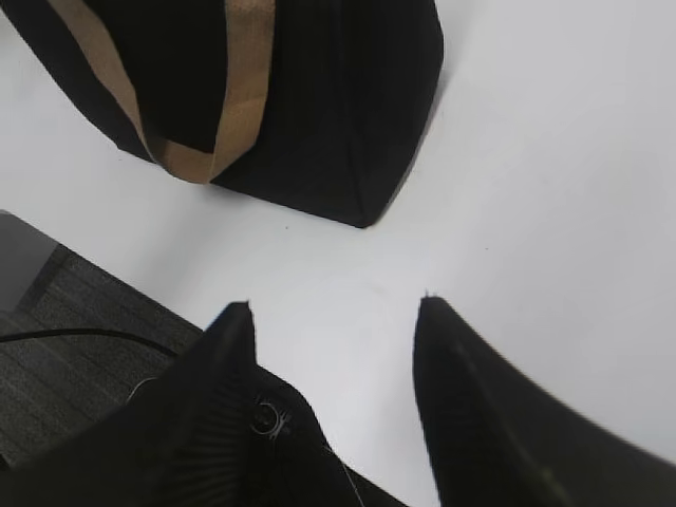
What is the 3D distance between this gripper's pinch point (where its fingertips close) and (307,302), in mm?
271

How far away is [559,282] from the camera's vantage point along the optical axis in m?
0.366

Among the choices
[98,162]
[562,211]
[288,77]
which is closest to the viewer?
[288,77]

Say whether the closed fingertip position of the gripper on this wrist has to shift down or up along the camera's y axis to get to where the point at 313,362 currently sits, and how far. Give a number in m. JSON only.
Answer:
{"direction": "down", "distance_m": 0.068}

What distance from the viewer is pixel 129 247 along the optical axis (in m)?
0.429

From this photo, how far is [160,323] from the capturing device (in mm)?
1255

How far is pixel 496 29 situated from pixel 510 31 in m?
0.011

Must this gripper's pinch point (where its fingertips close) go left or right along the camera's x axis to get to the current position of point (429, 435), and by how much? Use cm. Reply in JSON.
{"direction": "right", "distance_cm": 2.0}

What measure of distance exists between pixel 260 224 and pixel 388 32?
187mm

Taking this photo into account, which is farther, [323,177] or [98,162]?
[98,162]

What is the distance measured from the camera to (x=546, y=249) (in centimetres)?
37.4

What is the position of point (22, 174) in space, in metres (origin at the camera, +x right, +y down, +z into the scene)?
(-0.284, -0.053, 0.468)

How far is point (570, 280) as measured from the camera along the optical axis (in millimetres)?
365

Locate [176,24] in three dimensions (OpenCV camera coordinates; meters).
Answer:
(-0.090, -0.115, 0.288)

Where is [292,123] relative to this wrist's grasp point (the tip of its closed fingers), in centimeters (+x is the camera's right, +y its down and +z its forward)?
(-2.7, -9.1, 18.6)

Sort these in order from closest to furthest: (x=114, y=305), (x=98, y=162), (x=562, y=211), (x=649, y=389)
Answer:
(x=649, y=389) < (x=562, y=211) < (x=98, y=162) < (x=114, y=305)

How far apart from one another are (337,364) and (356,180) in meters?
0.136

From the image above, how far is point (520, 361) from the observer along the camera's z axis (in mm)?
354

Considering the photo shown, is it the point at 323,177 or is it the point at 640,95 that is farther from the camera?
the point at 640,95

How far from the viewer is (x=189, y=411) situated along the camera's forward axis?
0.247 feet

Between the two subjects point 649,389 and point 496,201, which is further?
point 496,201

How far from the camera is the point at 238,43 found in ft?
0.918

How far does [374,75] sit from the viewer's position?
29.3 cm

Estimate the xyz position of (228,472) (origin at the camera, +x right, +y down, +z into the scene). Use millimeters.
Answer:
(-21, 45, 98)

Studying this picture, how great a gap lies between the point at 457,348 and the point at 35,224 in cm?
45.8

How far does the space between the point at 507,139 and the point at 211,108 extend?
0.225 meters

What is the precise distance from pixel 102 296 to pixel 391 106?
1.182 m
